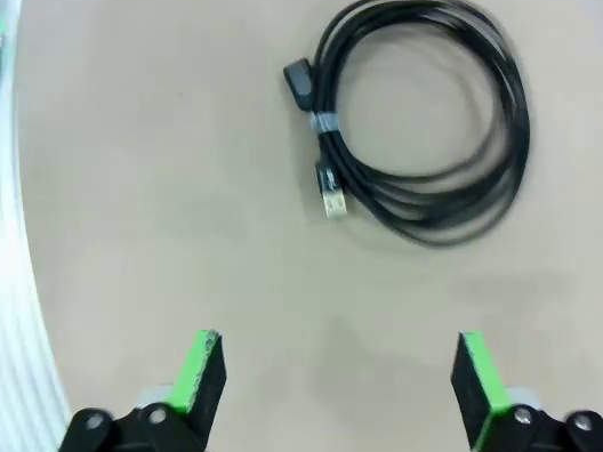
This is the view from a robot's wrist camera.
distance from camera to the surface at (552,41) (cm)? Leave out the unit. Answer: 25.8
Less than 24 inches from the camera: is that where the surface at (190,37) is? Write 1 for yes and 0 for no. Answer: 1
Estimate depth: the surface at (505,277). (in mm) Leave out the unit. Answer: 251
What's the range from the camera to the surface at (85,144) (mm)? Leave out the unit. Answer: 263
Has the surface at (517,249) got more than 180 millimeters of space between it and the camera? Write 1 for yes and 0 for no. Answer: 1
